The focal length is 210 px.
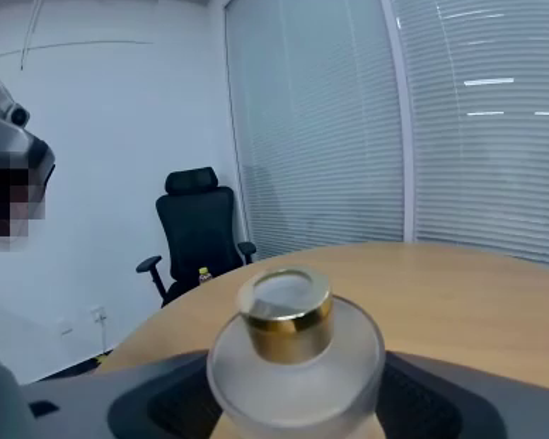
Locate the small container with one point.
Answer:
(296,374)

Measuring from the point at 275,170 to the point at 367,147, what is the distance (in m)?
0.546

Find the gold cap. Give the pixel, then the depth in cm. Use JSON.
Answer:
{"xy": [283, 302], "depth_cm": 5.9}

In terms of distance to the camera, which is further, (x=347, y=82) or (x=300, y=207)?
(x=300, y=207)

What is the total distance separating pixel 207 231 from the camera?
4.595 feet

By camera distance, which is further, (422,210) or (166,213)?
(166,213)

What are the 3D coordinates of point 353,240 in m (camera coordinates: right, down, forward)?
(0.340, 0.086, 0.881)

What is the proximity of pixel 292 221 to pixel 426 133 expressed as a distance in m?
0.759

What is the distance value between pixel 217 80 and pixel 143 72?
0.515 metres

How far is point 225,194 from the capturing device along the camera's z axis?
56.92 inches

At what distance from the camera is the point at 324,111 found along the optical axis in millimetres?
867

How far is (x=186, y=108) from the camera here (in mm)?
1444

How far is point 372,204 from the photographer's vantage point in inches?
30.90

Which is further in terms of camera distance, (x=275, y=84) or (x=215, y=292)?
(x=275, y=84)

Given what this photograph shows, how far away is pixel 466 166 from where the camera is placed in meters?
0.507

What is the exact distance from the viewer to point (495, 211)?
45.2cm

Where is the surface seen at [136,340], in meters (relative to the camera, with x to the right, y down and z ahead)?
(-0.248, 0.203, 0.310)

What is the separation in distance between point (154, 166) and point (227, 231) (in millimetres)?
662

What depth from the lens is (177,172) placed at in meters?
1.407
